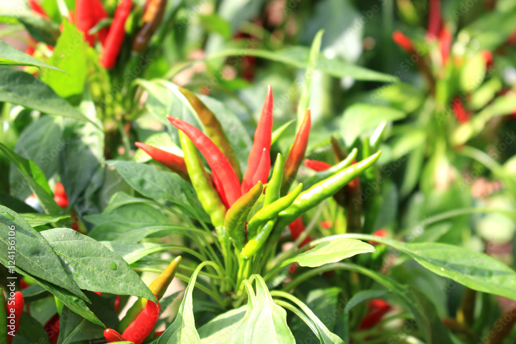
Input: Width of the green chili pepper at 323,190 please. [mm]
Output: 8 mm
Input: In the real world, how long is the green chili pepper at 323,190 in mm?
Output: 55 mm
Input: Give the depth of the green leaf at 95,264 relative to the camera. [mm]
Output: 236 mm
